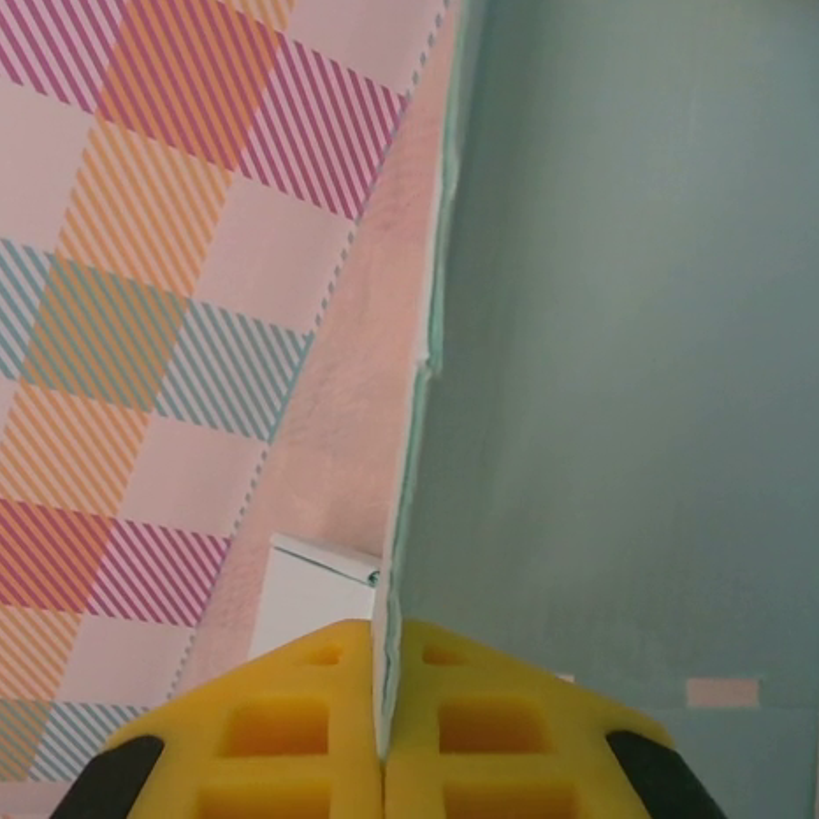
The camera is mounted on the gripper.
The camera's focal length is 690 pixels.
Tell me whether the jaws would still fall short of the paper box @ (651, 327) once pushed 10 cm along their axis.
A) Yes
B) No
B

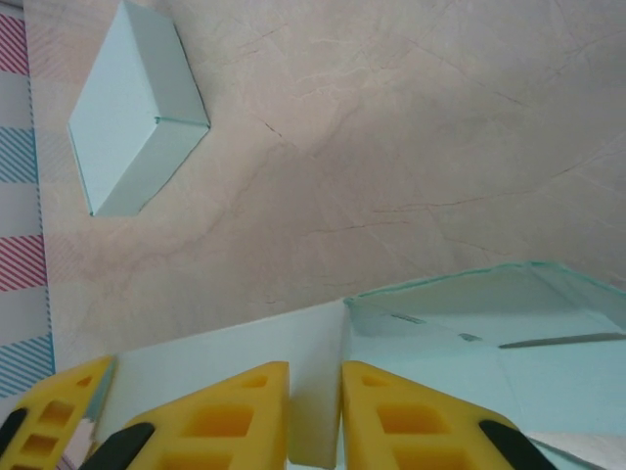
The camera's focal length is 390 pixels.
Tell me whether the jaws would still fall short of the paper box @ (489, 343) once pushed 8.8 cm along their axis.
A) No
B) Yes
A

